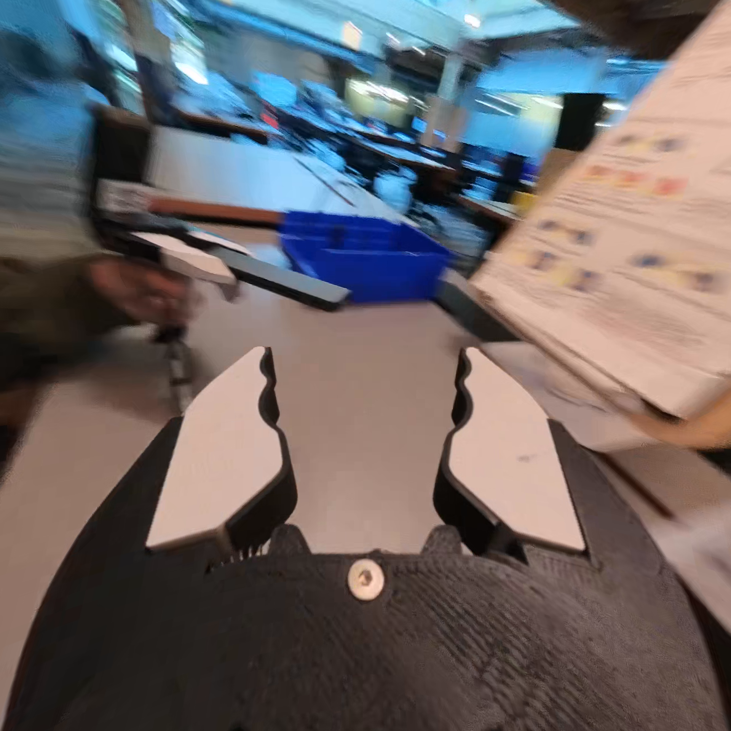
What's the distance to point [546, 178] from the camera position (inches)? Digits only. 69.0
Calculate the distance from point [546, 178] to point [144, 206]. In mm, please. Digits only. 2121
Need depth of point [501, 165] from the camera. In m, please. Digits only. 3.999
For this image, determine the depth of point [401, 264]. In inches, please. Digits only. 21.7
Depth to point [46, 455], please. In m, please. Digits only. 0.256
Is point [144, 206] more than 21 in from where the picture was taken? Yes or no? no
